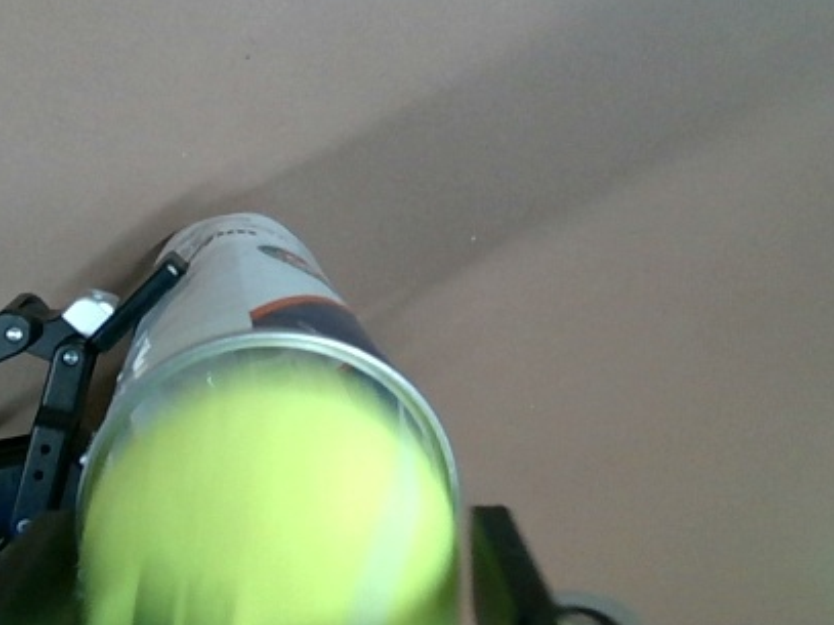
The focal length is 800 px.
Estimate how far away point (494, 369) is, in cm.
39.1
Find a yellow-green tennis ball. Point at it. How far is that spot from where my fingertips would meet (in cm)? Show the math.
Where the fingertips would meet: at (273, 531), depth ≈ 16.4 cm
Yellow-green tennis ball: at (269, 566), depth ≈ 12.7 cm
Forward = object depth - fingertip depth = 12.7 - 16.4 = -3.7 cm
Right of the fingertips ≈ 0.2 cm
Down from the fingertips ≈ -0.8 cm
Straight-line distance = sqrt(forward^2 + right^2 + down^2) = sqrt((-3.7)^2 + 0.2^2 + (-0.8)^2) = 3.8 cm
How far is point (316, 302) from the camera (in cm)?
19.3
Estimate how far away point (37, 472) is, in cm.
26.5
